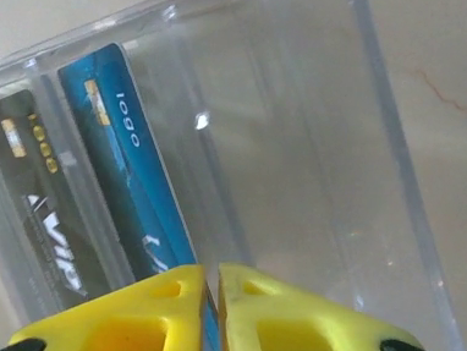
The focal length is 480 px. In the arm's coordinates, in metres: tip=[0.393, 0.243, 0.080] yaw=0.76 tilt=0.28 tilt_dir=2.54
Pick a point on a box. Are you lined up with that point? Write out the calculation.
Box: pixel (306, 103)
Where the gripper would land: (222, 190)
Offset right in the picture ≈ 0.025 m
Offset up in the picture ≈ 0.028 m
Picture right, in the arm's axes = (cos(yaw), sin(yaw)) = (cos(0.76), sin(0.76)) = (0.725, 0.689)
Picture up, in the arm's axes = (-sin(yaw), cos(yaw)) = (-0.689, 0.725)
Move = offset right × picture right + offset up × picture up = 0.025 × (0.725, 0.689) + 0.028 × (-0.689, 0.725) = (-0.001, 0.038) m
Target = tip + move = (0.393, 0.243) + (-0.001, 0.038) = (0.392, 0.281) m
Length of the move = √((-0.001)² + 0.038²) = 0.038 m
Lined up (within 0.02 m)? 0.038 ≥ 0.02, so no
